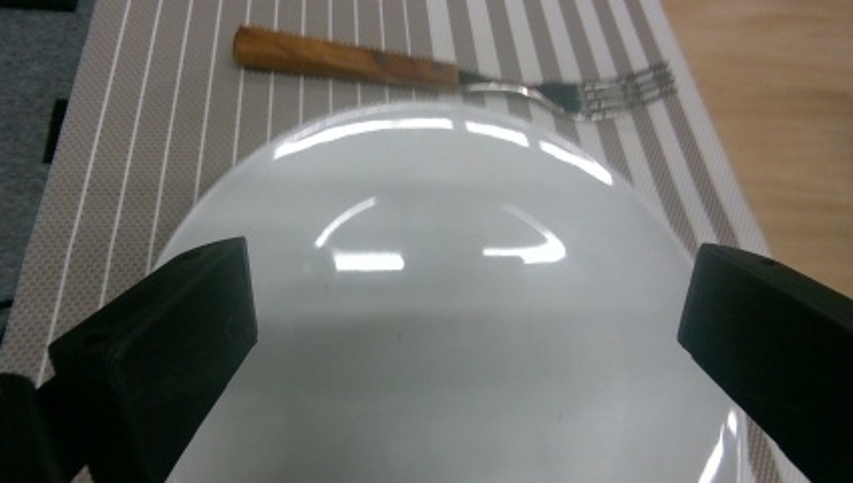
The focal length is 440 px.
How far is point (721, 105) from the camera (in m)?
0.24
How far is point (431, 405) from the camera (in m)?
0.15
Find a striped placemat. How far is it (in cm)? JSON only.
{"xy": [174, 113], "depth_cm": 17.9}
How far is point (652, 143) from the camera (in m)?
0.22
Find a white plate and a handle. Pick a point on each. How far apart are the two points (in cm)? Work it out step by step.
White plate: at (471, 266), depth ≈ 17.1 cm
Handle: at (270, 51), depth ≈ 18.3 cm
Offset in the image plane ≈ 12.2 cm
Depth offset = 18.3 - 17.1 = 1.2 cm
Straight-line distance = √(offset in the image plane² + depth offset²) = √(12.2² + 1.2²) = 12.3 cm
